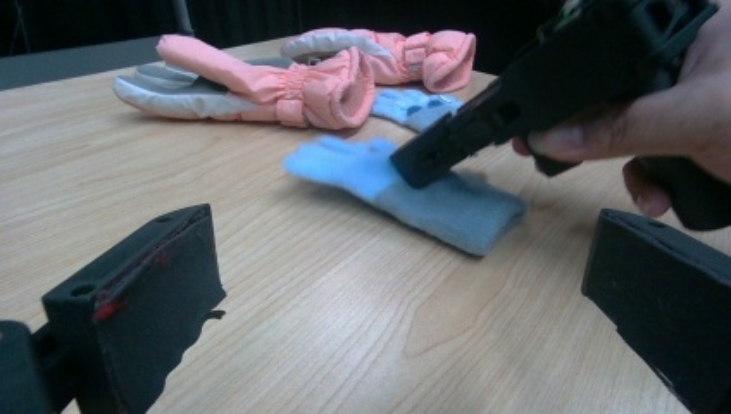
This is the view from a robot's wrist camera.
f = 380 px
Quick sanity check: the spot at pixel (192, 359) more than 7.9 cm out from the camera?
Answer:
yes
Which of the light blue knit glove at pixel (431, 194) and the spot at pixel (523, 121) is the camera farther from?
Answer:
The light blue knit glove at pixel (431, 194) is more distant.
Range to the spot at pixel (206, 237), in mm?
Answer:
Roughly 88 mm from the viewpoint.
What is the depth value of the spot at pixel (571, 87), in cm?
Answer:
Its depth is about 13.5 cm.
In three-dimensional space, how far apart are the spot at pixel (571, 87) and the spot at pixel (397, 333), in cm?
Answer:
Around 11.5 cm, point to point.
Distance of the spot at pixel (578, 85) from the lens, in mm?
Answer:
The depth is 134 mm.
